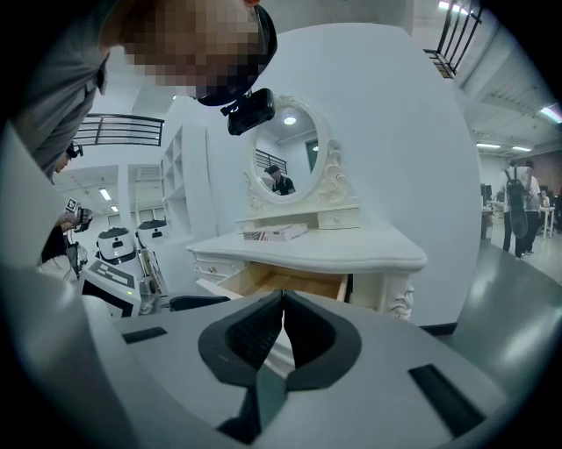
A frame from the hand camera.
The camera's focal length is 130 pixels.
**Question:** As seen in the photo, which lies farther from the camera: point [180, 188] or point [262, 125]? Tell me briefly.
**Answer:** As for point [180, 188] and point [262, 125], the farther away is point [180, 188].

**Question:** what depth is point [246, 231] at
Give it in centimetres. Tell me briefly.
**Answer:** The camera is separated from point [246, 231] by 59.8cm.

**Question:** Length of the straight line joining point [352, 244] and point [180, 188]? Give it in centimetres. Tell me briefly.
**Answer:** The 3D distance between point [352, 244] and point [180, 188] comes to 149.3cm.

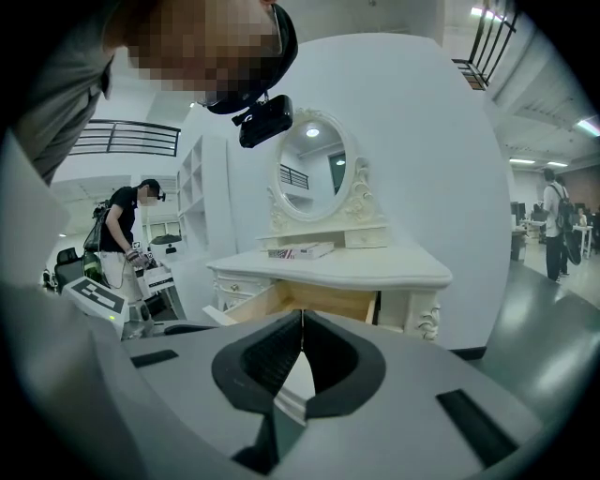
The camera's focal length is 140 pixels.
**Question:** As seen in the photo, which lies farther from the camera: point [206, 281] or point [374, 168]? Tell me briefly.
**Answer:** As for point [206, 281] and point [374, 168], the farther away is point [206, 281].

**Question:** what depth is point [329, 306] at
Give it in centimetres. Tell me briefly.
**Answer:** The camera is separated from point [329, 306] by 42.1cm.

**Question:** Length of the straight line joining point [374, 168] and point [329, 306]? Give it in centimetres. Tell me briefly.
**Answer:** The 3D distance between point [374, 168] and point [329, 306] comes to 64.8cm.

